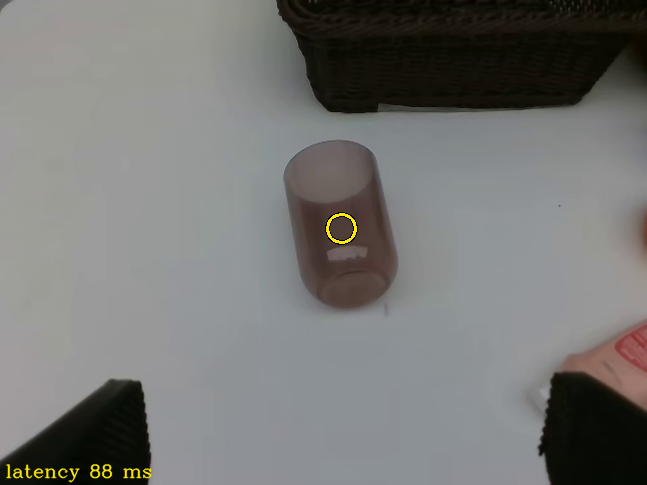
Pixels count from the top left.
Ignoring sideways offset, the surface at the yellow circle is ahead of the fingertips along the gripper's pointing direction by 10.5 in.
